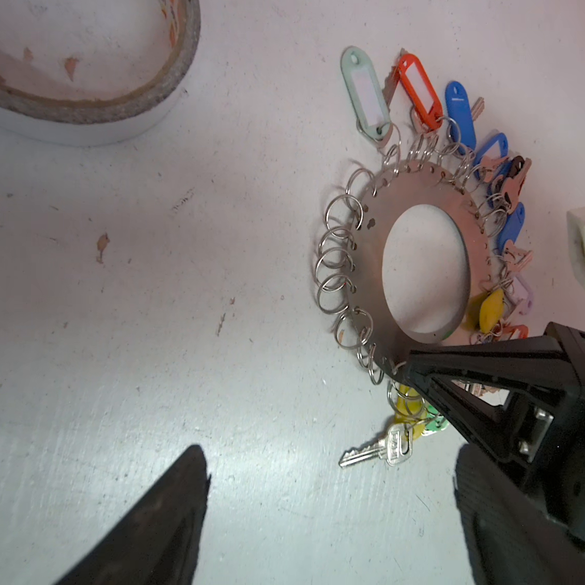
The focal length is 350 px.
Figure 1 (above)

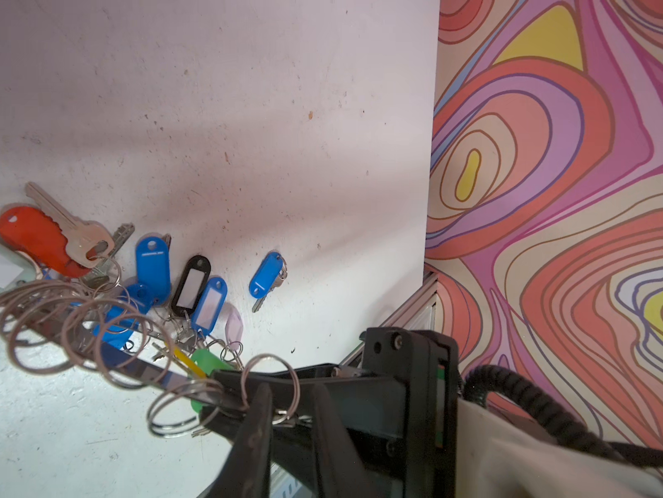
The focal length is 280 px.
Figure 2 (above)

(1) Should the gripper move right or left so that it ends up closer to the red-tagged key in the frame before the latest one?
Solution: Right.
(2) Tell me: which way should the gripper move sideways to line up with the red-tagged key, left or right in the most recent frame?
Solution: Left.
